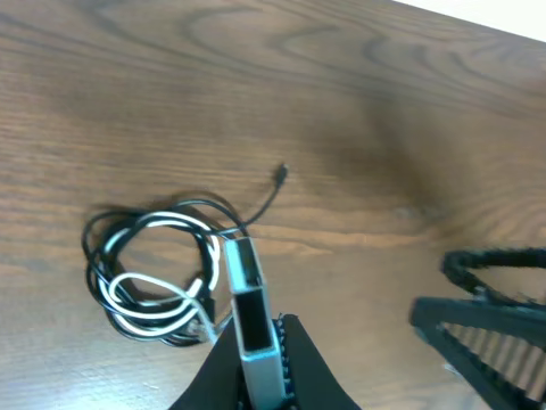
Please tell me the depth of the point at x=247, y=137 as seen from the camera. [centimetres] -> 39.6 centimetres.
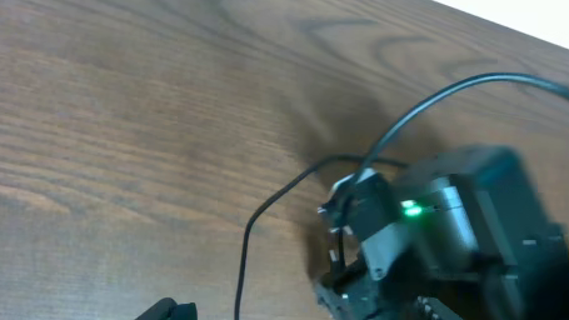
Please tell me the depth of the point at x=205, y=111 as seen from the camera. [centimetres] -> 42.5 centimetres.
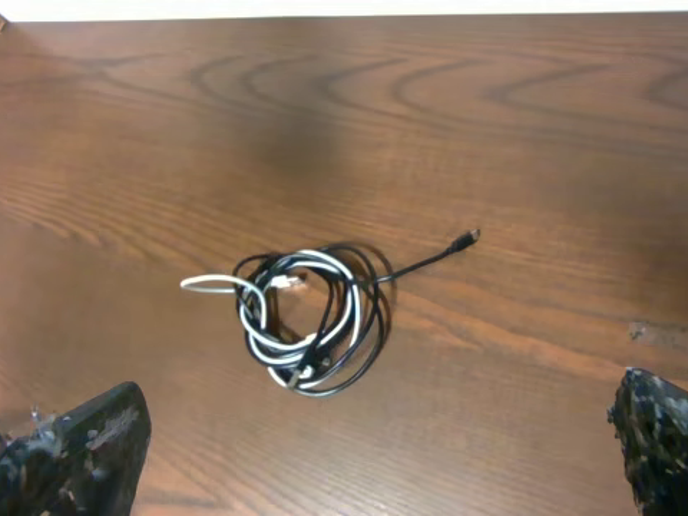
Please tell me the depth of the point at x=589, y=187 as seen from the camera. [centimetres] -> 38.1 centimetres.
